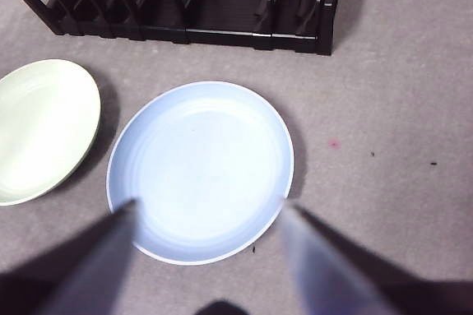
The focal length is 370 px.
please estimate depth for the blue plate seen at <202, 170>
From where the picture was taken, the blue plate seen at <202, 170> is about 15.9 inches away.
How far is the blue plate seen at <202, 170> displaced sideways from the gripper fingers?
Measured sideways from the fingers, the position of the blue plate seen at <202, 170> is 0.6 inches to the left.
